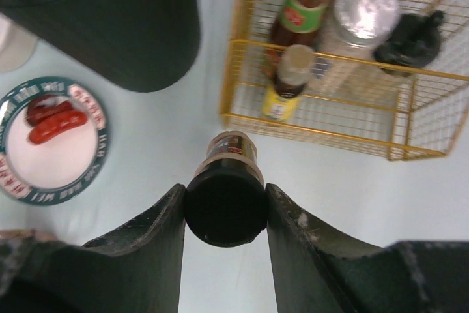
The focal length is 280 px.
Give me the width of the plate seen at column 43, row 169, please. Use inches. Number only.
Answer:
7.7
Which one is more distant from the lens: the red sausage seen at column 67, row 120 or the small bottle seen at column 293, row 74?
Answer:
red sausage
